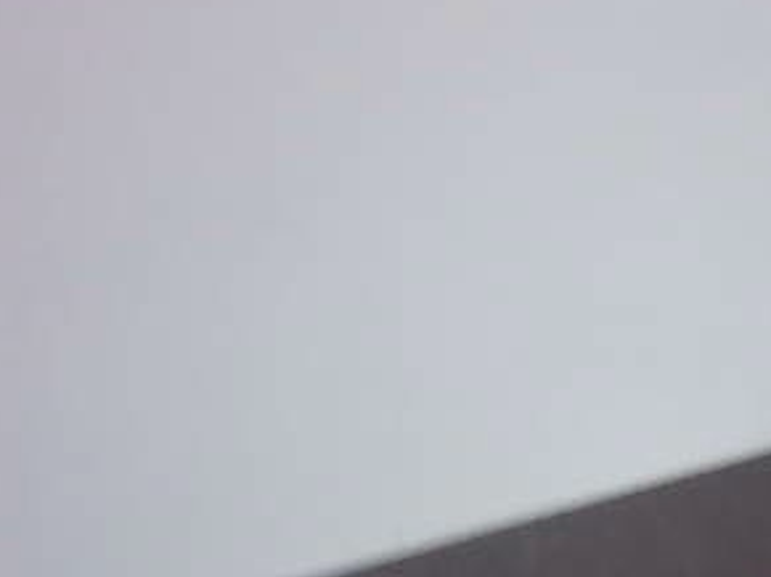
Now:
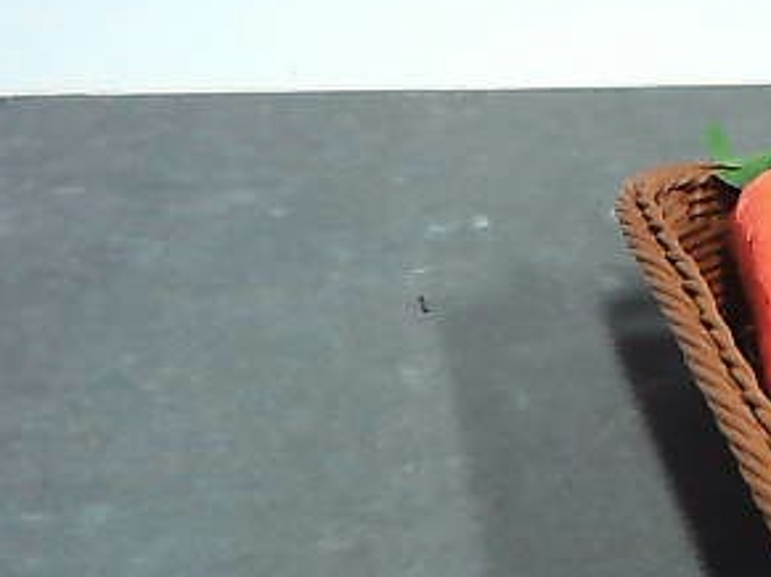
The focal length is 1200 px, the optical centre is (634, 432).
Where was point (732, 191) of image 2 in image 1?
out of view
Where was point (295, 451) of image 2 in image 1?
out of view
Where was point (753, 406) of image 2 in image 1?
out of view
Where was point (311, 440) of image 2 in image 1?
out of view
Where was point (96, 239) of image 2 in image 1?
out of view
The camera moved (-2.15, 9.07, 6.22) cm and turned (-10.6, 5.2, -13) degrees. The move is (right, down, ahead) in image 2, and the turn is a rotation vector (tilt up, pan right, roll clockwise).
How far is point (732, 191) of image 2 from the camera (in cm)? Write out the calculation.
Same point in image 1: out of view, so can't triangulate
Depth by eye ≈ 43.0 cm
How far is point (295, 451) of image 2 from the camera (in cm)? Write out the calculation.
Same point in image 1: out of view, so can't triangulate
Depth by eye ≈ 38.5 cm
